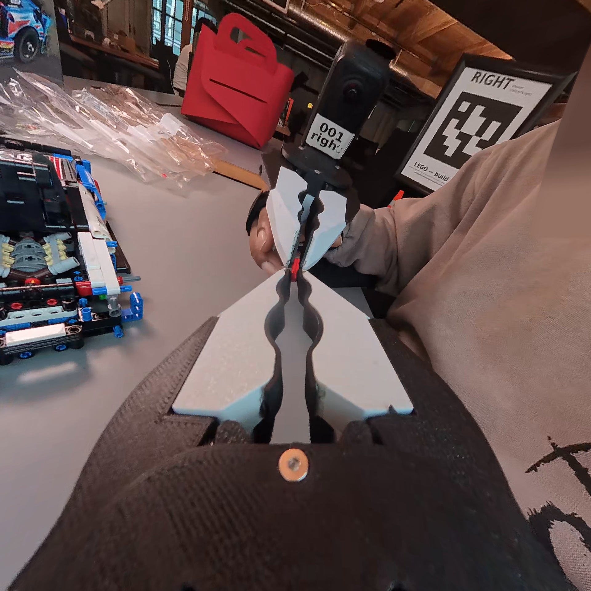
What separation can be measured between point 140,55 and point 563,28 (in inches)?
189.83

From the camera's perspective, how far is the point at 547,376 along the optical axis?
17.7 cm

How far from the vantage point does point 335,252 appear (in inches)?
13.80

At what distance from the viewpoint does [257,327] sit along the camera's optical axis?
0.091m

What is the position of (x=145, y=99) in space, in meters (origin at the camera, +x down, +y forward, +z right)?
(-0.430, 0.543, -0.329)

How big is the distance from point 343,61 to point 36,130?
49.6 centimetres

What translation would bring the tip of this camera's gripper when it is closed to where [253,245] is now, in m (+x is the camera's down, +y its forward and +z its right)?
(-0.027, 0.050, -0.034)

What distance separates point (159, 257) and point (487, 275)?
0.346 m

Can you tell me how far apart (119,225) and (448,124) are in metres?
0.798

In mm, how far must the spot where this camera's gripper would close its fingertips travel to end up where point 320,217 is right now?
52

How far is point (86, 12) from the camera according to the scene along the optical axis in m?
2.057

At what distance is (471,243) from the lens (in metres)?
0.284

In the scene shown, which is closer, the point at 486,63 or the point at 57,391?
the point at 57,391

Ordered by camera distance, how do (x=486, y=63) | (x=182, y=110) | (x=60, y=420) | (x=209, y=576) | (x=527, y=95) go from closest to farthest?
(x=209, y=576) → (x=60, y=420) → (x=527, y=95) → (x=486, y=63) → (x=182, y=110)

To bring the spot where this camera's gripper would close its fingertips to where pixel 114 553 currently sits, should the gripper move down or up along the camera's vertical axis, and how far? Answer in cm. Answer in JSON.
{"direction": "down", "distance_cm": 5.5}

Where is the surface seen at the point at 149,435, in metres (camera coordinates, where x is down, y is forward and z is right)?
(0.033, 0.058, -0.034)

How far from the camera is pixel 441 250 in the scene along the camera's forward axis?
326mm

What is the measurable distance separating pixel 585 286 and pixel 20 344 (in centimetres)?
36.3

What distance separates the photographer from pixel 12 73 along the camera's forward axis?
1.339 feet

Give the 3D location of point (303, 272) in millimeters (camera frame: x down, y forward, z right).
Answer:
(-12, 129, 4)

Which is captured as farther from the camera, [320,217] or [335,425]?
[320,217]

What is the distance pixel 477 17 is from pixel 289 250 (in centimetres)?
471.8

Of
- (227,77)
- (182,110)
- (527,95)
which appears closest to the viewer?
(527,95)

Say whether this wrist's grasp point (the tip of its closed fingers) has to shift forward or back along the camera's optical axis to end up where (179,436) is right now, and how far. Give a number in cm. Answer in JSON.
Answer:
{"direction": "back", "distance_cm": 9.4}

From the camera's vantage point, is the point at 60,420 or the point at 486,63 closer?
the point at 60,420

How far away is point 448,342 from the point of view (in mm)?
244

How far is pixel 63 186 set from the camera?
201 mm
